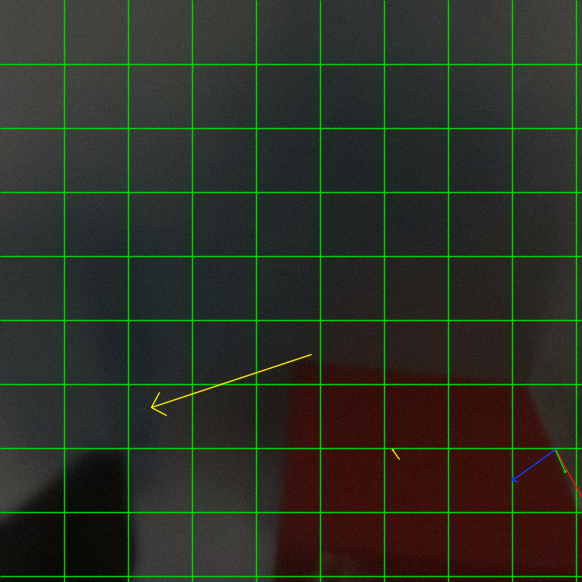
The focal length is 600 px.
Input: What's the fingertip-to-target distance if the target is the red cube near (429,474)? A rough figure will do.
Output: 0.03 meters
